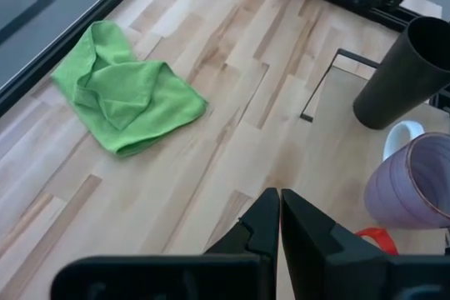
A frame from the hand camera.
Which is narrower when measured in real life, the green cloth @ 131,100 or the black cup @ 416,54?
The black cup
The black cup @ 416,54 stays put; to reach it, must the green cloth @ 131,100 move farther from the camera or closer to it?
Closer
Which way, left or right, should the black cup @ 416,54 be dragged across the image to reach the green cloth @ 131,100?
Left
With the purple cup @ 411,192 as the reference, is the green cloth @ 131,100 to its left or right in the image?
Left
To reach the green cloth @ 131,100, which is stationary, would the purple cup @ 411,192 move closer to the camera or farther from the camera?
Farther
